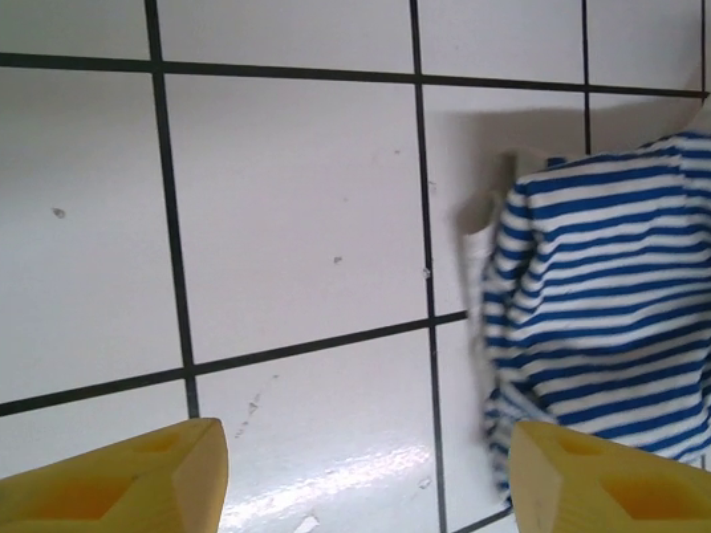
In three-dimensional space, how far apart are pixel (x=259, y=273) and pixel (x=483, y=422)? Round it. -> About 13 centimetres
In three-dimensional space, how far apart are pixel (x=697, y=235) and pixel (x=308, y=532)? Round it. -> About 22 centimetres
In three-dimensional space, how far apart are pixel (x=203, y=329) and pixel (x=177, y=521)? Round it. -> About 11 centimetres
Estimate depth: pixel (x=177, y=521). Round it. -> About 7 centimetres
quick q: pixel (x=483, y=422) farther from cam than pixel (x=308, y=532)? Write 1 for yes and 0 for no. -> 1
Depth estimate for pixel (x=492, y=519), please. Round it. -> About 25 centimetres
